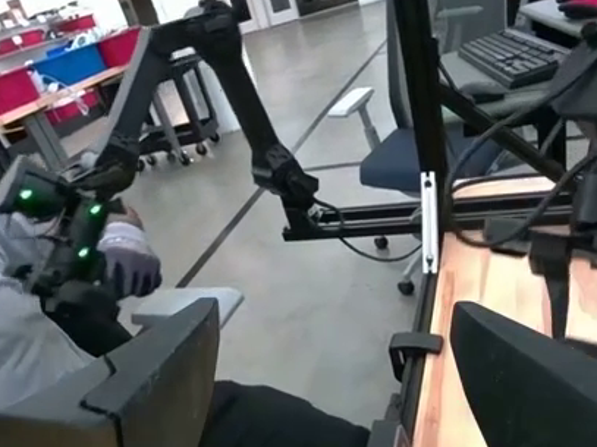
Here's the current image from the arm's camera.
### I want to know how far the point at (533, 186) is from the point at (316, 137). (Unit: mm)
Best guess: 3233 mm.

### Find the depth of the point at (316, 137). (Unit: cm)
It's roughly 396.0 cm from the lens.

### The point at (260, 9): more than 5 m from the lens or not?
yes

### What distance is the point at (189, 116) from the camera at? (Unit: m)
The camera is 4.448 m from the point at (189, 116).

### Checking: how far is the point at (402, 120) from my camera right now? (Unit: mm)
2136 mm from the camera.

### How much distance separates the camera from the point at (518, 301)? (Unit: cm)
59.7 cm or so.

